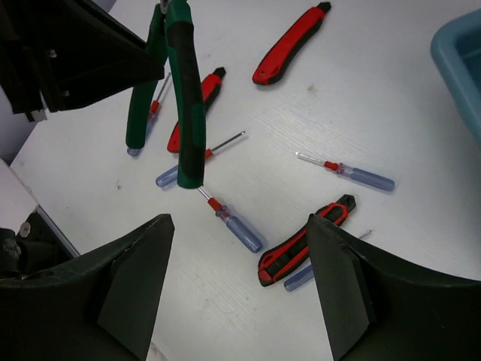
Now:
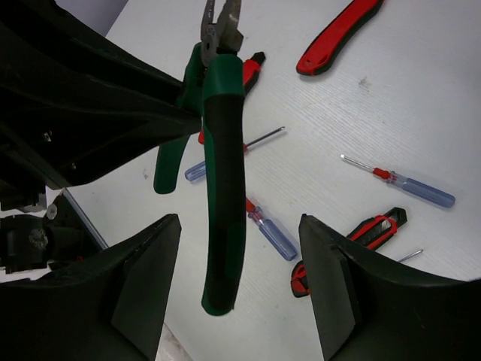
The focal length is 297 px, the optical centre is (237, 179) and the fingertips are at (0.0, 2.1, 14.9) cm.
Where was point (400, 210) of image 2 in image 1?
[350, 197]
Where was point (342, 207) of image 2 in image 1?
[299, 199]
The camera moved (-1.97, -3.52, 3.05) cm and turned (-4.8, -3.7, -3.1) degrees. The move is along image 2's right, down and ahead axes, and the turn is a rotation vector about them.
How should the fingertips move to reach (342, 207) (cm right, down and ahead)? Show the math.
Same point in image 1: (299, 199)
Lens distortion: small
With the camera's turn undone = (299, 199) rotated by (4.8, 3.7, 3.1) degrees = (319, 178)
Shift in y = 178 − 207 = -29 px
Pixels from centre = 178 − 179 = -1 px
Depth = (focal length × move down − pixels from centre × move ahead) ÷ shift = (297 × (-3.52) − (-1) × 3.05) ÷ (-29) = (-1045.44 − (-3.05)) ÷ (-29) = -1042.39 ÷ (-29) = 35.9 cm
Right of the camera = (x − centre x) × depth ÷ focal length = (342 − 237) × 35.9 ÷ 297 = 12.7 cm
Down from the camera = (y − centre y) × depth ÷ focal length = (207 − 179) × 35.9 ÷ 297 = 3.4 cm
Offset = (right, down, depth) − fingertips = (12.7, 3.4, 35.9) − (0.0, 2.1, 14.9) = (12.7, 1.3, 21.0) cm
If I closed now, would that point be between the fingertips? no
